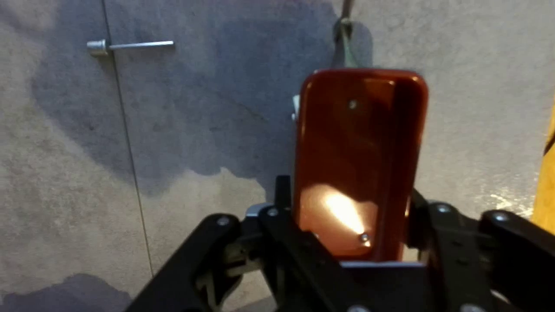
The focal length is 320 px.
Please tell me the depth of the thin metal pin at <138, 44> as seen from the camera.

5.9 inches

Tell me the distance between the camera and the surface at <259, 14>.

5.9 inches

Looking at this photo, what's the depth of the surface at <85, 178>?

6.6 inches

Find which of the surface at <435, 232> and the surface at <99, 219> lies farther from the camera.

the surface at <99, 219>

Quick one: depth of the surface at <373, 239>?

5.9 inches

Camera distance of the surface at <231, 25>?

5.9 inches

